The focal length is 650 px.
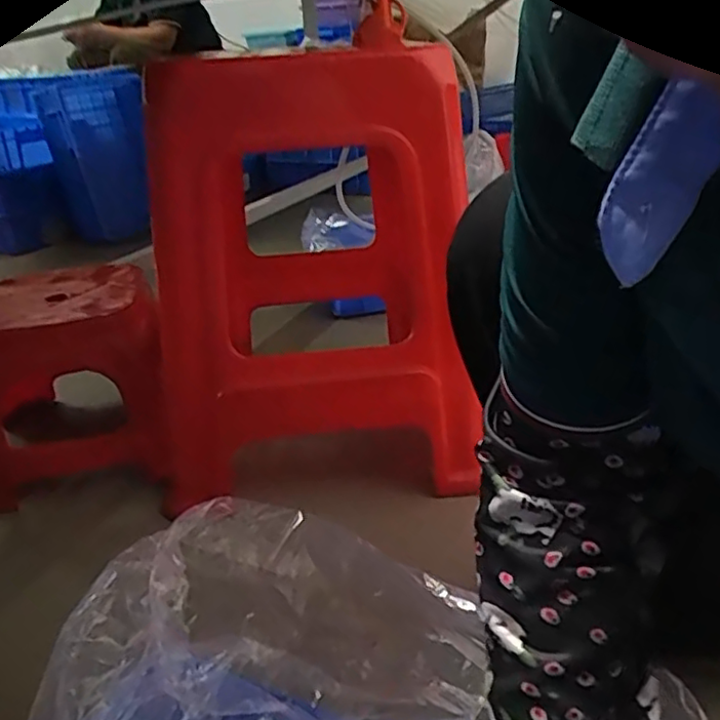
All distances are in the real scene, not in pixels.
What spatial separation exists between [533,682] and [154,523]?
56.4cm

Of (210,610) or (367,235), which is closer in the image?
(210,610)

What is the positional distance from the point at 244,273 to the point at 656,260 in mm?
804

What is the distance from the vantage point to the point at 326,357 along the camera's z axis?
0.700m

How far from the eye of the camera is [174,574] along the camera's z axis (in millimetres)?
412

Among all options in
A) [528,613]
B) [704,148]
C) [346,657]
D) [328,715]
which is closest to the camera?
[704,148]

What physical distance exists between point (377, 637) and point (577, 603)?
194 millimetres

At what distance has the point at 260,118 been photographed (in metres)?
0.676

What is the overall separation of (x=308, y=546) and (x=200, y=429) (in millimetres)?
259

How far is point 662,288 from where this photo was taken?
0.590 feet

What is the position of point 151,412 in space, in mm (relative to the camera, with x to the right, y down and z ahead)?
(-263, 67, 816)

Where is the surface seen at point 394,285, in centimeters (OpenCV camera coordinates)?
(5.5, -11.9, 103.7)

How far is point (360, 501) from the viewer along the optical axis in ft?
2.582

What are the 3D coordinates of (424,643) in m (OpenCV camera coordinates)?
(0.045, 0.197, 0.450)

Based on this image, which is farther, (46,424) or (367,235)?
(367,235)

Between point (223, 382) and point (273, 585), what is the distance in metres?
0.261

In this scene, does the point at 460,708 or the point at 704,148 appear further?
the point at 460,708

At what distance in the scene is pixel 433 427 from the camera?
2.392 ft

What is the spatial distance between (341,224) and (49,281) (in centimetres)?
51.8

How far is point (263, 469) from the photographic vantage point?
800mm

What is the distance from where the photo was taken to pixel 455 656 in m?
0.442

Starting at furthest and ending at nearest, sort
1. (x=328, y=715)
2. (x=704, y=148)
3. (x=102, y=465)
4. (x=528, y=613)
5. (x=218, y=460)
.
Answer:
(x=102, y=465) > (x=218, y=460) > (x=328, y=715) > (x=528, y=613) > (x=704, y=148)

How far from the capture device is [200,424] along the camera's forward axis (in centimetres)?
69.3
